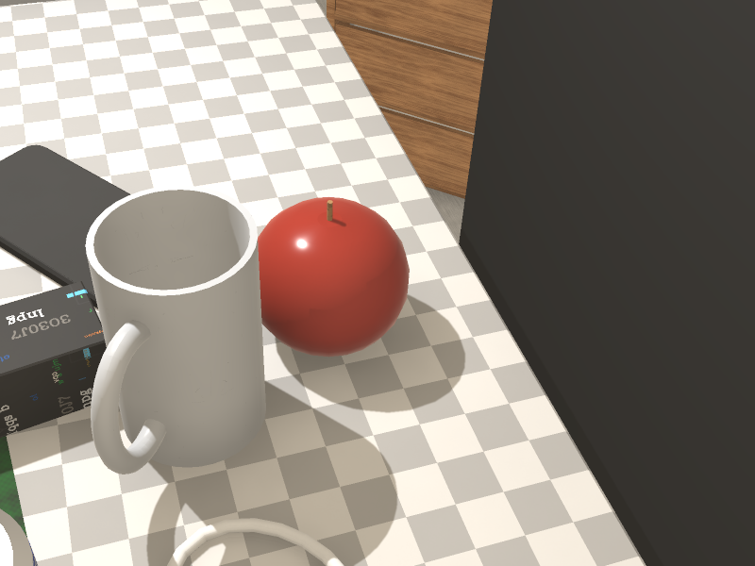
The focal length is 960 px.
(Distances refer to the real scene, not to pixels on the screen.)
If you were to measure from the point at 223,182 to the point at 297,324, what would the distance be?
0.168 metres

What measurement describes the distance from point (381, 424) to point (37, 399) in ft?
0.508

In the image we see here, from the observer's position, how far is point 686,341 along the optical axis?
0.665 m

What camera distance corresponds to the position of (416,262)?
1.741ft

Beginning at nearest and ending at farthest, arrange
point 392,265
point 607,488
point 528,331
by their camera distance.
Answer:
1. point 392,265
2. point 607,488
3. point 528,331

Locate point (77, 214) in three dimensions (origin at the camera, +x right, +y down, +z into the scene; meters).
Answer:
(-0.166, -0.038, 0.534)

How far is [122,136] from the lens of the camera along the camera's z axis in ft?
1.982

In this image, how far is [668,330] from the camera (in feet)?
2.247

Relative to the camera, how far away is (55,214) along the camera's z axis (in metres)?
0.533

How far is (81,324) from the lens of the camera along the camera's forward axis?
16.95 inches

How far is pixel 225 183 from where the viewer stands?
0.574 m

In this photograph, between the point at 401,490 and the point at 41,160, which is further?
the point at 41,160

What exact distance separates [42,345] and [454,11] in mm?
1185

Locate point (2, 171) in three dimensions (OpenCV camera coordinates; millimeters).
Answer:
(-218, -65, 559)

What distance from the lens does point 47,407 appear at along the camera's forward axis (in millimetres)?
433

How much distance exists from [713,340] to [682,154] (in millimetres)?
124

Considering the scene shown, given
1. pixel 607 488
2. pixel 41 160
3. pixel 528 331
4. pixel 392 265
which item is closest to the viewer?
pixel 392 265

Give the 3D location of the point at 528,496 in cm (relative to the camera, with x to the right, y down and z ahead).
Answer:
(6.6, 9.4, 42.2)

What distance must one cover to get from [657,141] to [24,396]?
44.2cm

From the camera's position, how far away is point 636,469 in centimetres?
76.8

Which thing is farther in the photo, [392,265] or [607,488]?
[607,488]

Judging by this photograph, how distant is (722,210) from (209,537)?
38.1 cm

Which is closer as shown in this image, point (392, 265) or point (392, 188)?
point (392, 265)
